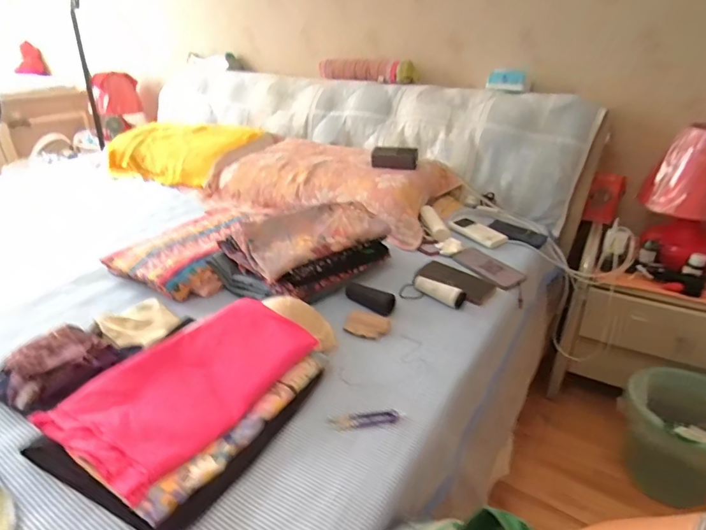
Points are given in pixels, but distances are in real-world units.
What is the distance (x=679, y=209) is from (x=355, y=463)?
1.018 meters

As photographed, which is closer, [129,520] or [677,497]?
[129,520]

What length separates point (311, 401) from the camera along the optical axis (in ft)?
2.134

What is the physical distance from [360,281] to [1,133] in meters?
2.231

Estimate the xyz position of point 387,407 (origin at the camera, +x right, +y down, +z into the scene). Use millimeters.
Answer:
(50, 207, 630)

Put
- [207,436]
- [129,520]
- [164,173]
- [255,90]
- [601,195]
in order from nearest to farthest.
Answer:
[129,520] < [207,436] < [601,195] < [164,173] < [255,90]

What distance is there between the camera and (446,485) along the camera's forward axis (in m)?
0.680

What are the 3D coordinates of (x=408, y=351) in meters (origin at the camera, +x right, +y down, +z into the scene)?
(0.096, 0.149, 0.749)

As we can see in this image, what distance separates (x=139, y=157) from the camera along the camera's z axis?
1.532 metres

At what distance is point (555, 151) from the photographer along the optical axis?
1.201 m

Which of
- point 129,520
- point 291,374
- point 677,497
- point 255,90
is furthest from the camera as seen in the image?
point 255,90

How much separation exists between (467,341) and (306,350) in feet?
1.010

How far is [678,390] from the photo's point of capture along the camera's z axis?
3.431 ft

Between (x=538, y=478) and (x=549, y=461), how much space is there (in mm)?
71

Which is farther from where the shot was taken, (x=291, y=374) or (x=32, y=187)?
(x=32, y=187)

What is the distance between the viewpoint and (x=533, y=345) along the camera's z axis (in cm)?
112.0

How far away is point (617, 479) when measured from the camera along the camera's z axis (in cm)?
108.1

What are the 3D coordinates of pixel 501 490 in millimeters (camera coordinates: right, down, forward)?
(360, 545, 1052)

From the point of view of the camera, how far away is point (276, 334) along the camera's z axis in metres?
0.672

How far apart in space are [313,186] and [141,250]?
47.3 cm

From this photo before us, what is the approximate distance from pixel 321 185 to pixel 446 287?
0.505 m

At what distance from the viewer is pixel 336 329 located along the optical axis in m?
0.775
